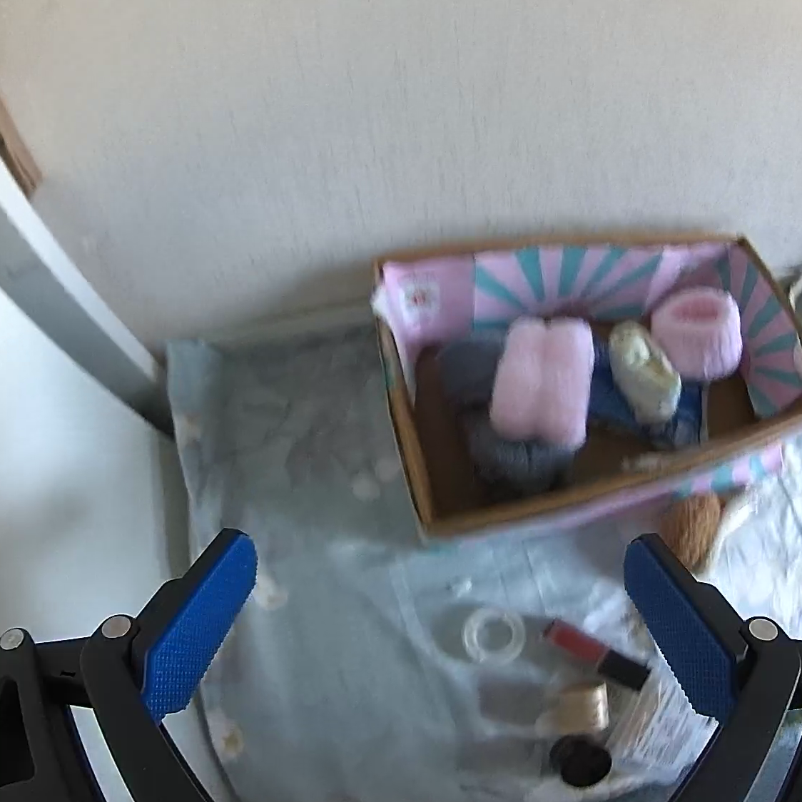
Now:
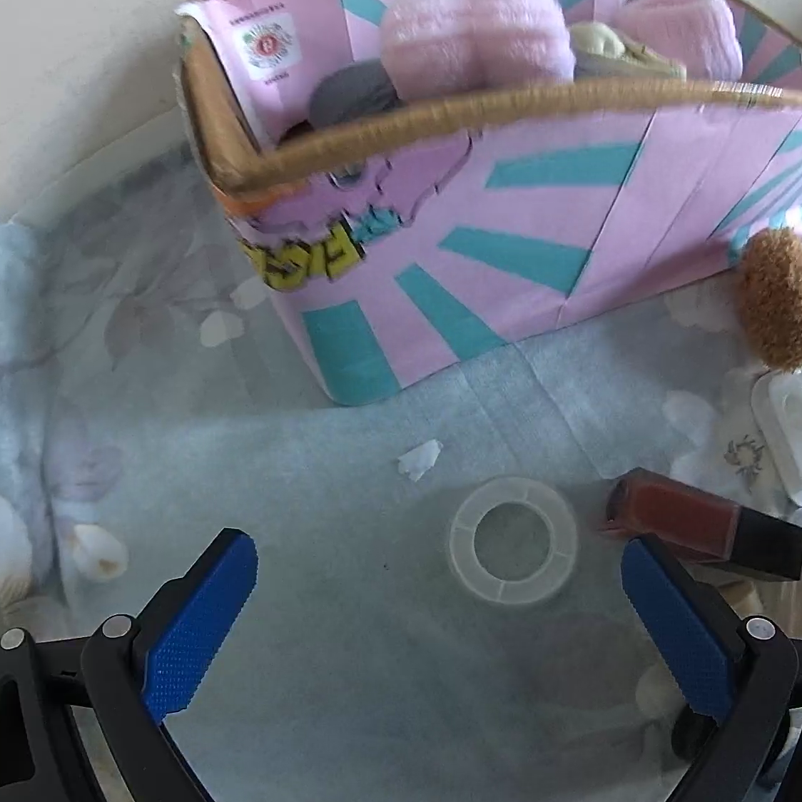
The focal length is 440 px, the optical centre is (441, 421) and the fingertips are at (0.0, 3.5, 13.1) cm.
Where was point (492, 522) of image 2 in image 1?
[487, 624]
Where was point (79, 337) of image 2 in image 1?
[259, 452]
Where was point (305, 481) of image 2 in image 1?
[402, 584]
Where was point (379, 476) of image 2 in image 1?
[438, 591]
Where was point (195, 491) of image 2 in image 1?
[338, 573]
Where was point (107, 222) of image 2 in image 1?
[281, 367]
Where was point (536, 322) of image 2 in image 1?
[538, 531]
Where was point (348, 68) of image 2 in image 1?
[469, 342]
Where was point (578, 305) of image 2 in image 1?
[565, 525]
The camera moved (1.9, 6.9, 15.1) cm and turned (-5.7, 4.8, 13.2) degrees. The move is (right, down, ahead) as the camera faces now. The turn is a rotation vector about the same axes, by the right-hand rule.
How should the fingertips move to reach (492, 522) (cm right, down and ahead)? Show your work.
Match in image 1: (487, 624)
Lens distortion: too large to triangulate
Estimated depth ≈ 14.2 cm
Right of the camera = (x - centre x) * depth / focal length = (492 - 441) * 14.2 / 440 = 1.6 cm
Down from the camera = (y - centre y) * depth / focal length = (522 - 421) * 14.2 / 440 = 3.3 cm
Offset = (right, down, depth) - fingertips = (1.6, 3.3, 14.2) - (0.0, 3.5, 13.1) = (1.6, -0.2, 1.1) cm
Between the fingers? maybe
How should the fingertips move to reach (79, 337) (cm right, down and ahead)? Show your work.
Match in image 1: (259, 452)
Lens distortion: too large to triangulate
Estimated depth ≈ 16.1 cm
Right of the camera ≈ -18.1 cm
Down from the camera ≈ -4.2 cm
Offset = (right, down, depth) - fingertips = (-18.1, -4.2, 16.1) - (0.0, 3.5, 13.1) = (-18.1, -7.7, 3.0) cm
Between the fingers? no
